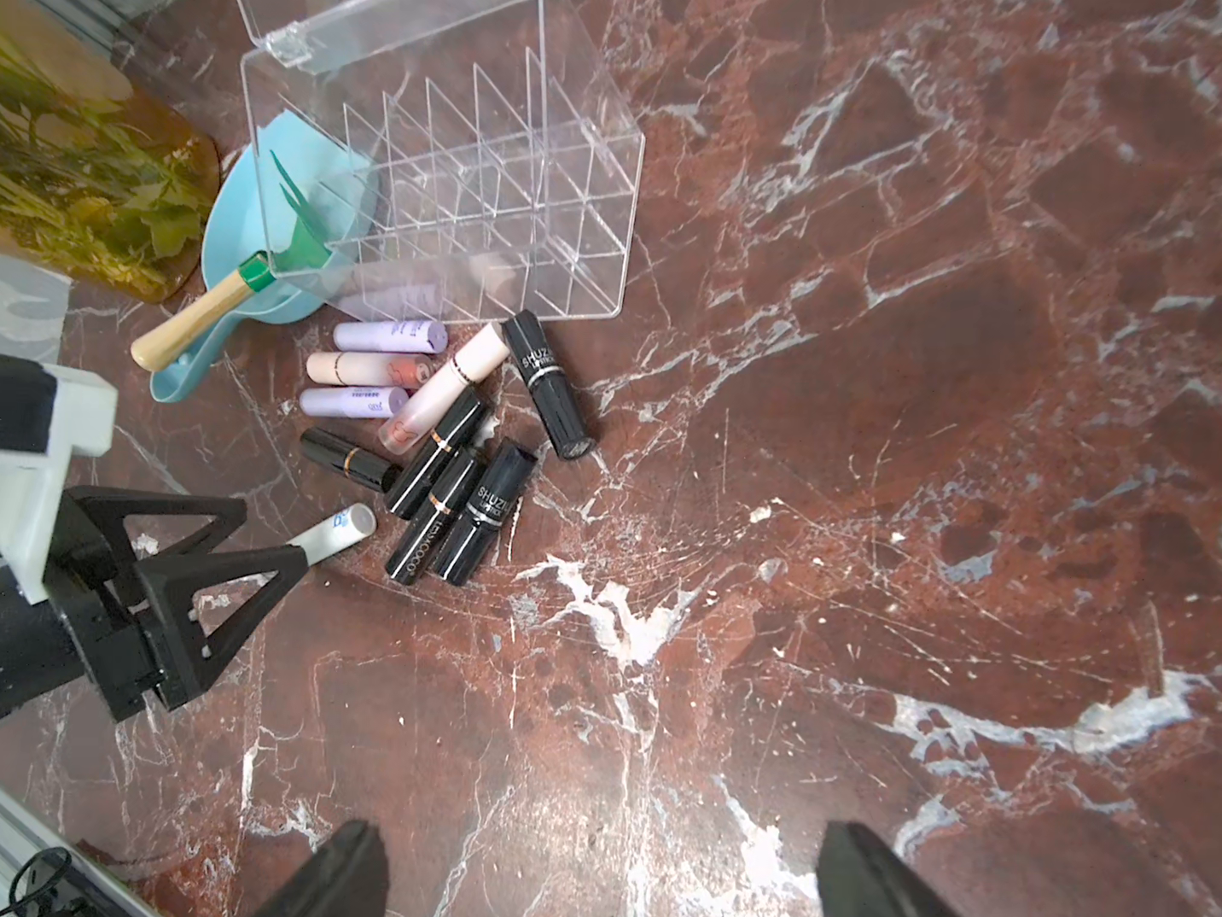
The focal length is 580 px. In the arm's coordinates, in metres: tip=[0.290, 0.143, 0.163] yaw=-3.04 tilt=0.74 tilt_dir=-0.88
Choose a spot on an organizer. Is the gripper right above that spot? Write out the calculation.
Organizer: pixel (473, 211)
Where the gripper would land: (779, 699)
Error right in the image ≈ -0.162 m
Error up in the image ≈ 0.244 m
Image right, in the arm's axes = (cos(yaw), sin(yaw)) = (cos(-3.04), sin(-3.04)) = (-0.995, -0.101)
Image up, in the arm's axes = (-sin(yaw), cos(yaw)) = (0.101, -0.995)
Move = error right × image right + error up × image up = -0.162 × (-0.995, -0.101) + 0.244 × (0.101, -0.995) = (0.186, -0.226) m
Target = tip + move = (0.290, 0.143) + (0.186, -0.226) = (0.476, -0.083) m
Distance to move = √(0.186² + (-0.226)²) = 0.293 m
Lined up (within 0.02 m)? 0.293 ≥ 0.02, so no
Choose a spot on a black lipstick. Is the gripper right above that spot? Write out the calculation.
Black lipstick: pixel (456, 481)
Where the gripper would land: (779, 699)
Error right in the image ≈ -0.157 m
Error up in the image ≈ 0.093 m
Image right, in the arm's axes = (cos(yaw), sin(yaw)) = (cos(-3.04), sin(-3.04)) = (-0.995, -0.101)
Image up, in the arm's axes = (-sin(yaw), cos(yaw)) = (0.101, -0.995)
Move = error right × image right + error up × image up = -0.157 × (-0.995, -0.101) + 0.093 × (0.101, -0.995) = (0.166, -0.077) m
Target = tip + move = (0.290, 0.143) + (0.166, -0.077) = (0.456, 0.066) m
Distance to move = √(0.166² + (-0.077)²) = 0.183 m
Lined up (within 0.02 m)? 0.183 ≥ 0.02, so no
